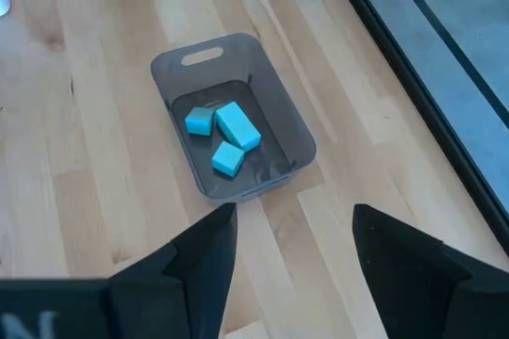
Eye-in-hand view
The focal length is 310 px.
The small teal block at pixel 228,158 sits 38.2 centimetres from the camera.
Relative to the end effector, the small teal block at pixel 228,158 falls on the left.
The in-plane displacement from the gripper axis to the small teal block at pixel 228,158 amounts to 5.4 centimetres to the left and 6.8 centimetres down.
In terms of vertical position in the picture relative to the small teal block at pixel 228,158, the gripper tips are further down.
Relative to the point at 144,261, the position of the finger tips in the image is higher.
